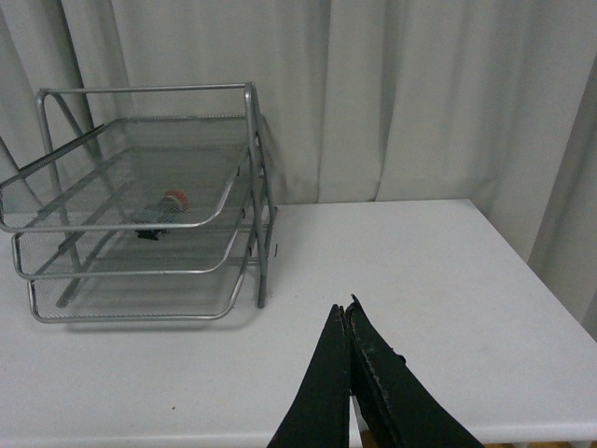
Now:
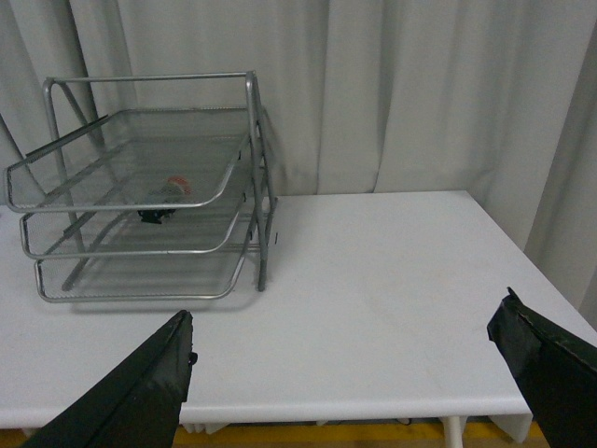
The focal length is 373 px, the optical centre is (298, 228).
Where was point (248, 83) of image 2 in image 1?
[247, 95]
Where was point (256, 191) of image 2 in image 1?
[255, 205]
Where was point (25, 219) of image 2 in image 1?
[17, 237]
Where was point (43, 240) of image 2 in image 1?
[36, 258]
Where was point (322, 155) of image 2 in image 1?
[322, 164]
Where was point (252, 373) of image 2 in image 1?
[252, 398]
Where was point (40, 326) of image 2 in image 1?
[33, 346]
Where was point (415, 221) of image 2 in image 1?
[418, 232]
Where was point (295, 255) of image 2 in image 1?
[295, 269]
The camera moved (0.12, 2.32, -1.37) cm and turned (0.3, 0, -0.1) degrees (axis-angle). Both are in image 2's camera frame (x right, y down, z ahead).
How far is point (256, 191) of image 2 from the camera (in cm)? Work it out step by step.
In image 1: (255, 205)
Lens distortion: small
With the camera's turn undone = (255, 205) rotated by (-0.3, 0, 0.1) degrees = (255, 207)
Shift in y = 207 - 191 = 16 px
Pixels from centre = 207 - 228 = -21 px
Depth = (focal length * move down - pixels from centre * move ahead) / shift = (373 * 2.32 - (-21) * (-1.37)) / 16 = (865.36 - 28.77) / 16 = 836.59 / 16 = 52.3 cm
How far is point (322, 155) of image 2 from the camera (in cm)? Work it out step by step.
In image 1: (322, 164)
Lens distortion: small
With the camera's turn undone = (322, 164) rotated by (-0.3, 0, 0.1) degrees = (322, 166)
Shift in y = 166 - 155 = 11 px
Pixels from centre = 166 - 228 = -62 px
Depth = (focal length * move down - pixels from centre * move ahead) / shift = (373 * 2.32 - (-62) * (-1.37)) / 11 = (865.36 - 84.94) / 11 = 780.42 / 11 = 70.9 cm
